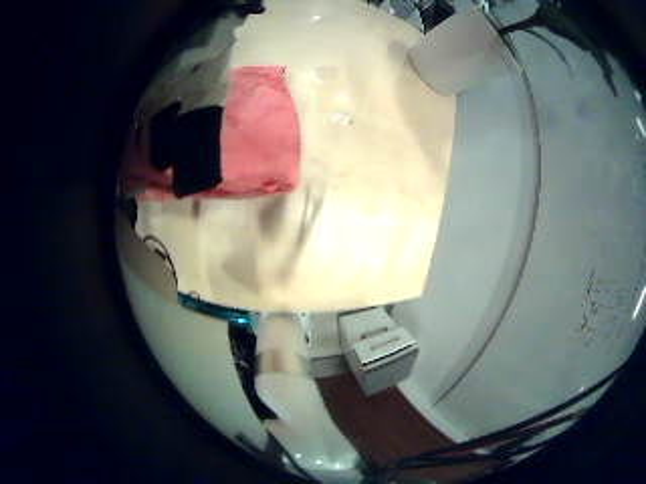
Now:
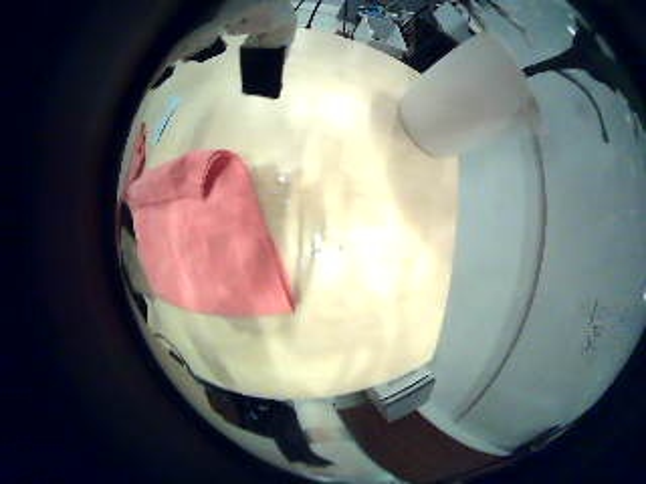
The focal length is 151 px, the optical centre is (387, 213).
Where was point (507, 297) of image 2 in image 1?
[500, 259]
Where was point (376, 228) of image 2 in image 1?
[381, 120]
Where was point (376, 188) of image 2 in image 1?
[385, 93]
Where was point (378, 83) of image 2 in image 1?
[394, 35]
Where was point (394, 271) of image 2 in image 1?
[393, 161]
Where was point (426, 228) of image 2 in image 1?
[424, 139]
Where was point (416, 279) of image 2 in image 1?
[412, 180]
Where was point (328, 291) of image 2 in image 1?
[332, 156]
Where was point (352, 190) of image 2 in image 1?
[367, 88]
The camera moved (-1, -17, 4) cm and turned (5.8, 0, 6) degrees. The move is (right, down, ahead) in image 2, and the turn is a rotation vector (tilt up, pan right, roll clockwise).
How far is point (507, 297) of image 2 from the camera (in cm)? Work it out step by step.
Match in image 1: (500, 259)
Lens distortion: too large to triangulate
Estimated depth ~ 51.6 cm
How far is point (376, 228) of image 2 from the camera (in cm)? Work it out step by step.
Match in image 1: (381, 120)
Lens distortion: too large to triangulate
Estimated depth ~ 23.3 cm
